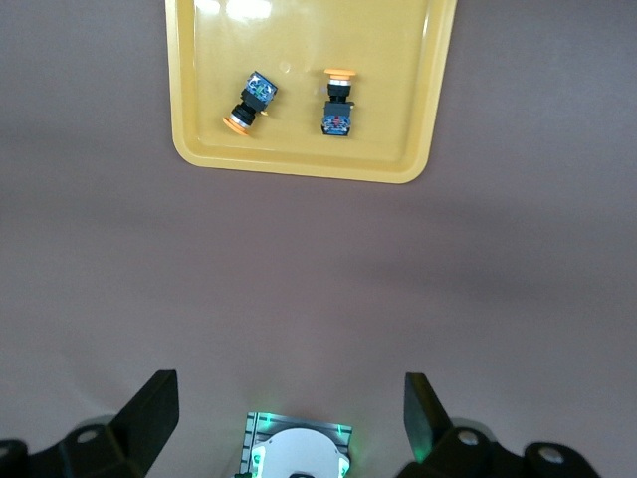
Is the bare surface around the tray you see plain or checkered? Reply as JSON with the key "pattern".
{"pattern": "plain"}
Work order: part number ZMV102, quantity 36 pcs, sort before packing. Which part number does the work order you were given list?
Part number ZMV102
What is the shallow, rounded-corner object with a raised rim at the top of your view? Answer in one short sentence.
It is a tray.
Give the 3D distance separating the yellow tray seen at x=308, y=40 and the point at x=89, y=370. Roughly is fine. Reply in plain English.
The direct distance between the yellow tray seen at x=308, y=40 and the point at x=89, y=370 works out to 66 centimetres.
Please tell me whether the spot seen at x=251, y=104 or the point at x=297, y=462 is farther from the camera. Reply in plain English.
Between the spot seen at x=251, y=104 and the point at x=297, y=462, the greater distance from the camera belongs to the point at x=297, y=462.
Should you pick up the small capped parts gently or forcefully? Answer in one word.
Gently
